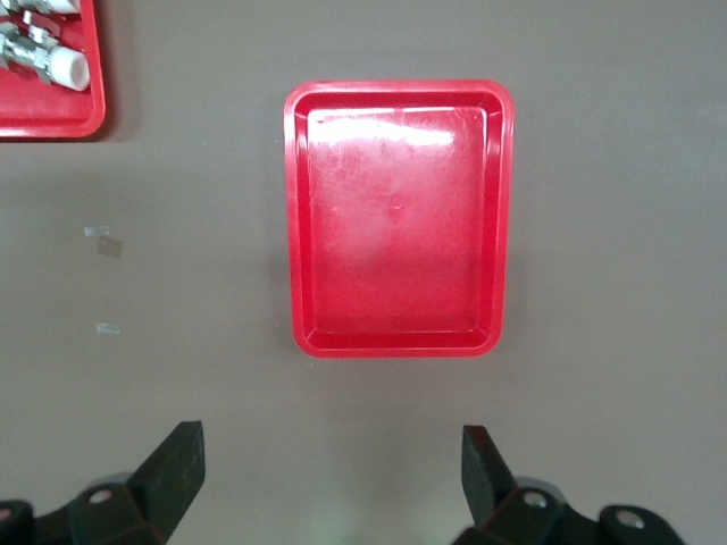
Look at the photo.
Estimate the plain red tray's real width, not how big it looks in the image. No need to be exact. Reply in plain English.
Something like 26 centimetres.

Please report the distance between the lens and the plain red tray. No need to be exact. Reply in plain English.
The camera is 55 centimetres from the plain red tray.

